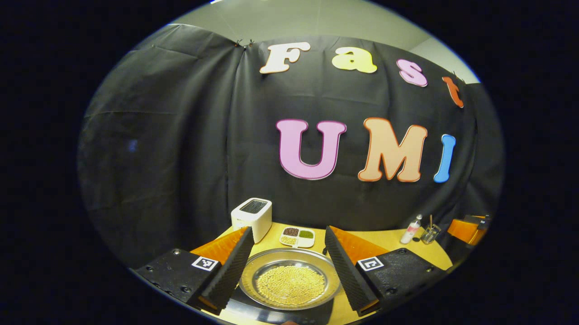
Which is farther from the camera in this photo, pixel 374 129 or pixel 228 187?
pixel 228 187

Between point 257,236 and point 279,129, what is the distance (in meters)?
0.52

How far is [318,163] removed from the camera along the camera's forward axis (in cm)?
60.5

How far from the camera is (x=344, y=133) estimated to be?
55.8 cm

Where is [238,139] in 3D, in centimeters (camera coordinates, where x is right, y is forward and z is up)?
(-26.7, 68.6, 15.4)

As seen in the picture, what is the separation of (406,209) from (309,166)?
0.56 m

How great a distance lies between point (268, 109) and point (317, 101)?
0.775ft

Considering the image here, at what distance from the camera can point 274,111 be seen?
2.051ft

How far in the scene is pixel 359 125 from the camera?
53.8 cm

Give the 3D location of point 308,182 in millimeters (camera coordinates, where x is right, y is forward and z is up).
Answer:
(74, 629, -80)

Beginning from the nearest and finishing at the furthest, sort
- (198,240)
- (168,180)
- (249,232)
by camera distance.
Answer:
(249,232), (168,180), (198,240)

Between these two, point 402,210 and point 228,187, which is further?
point 228,187

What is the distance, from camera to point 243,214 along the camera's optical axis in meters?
0.49

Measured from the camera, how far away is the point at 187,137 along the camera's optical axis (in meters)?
0.55

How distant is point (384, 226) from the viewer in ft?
1.86

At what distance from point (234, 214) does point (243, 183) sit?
0.25 m

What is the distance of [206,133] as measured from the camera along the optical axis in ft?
2.03
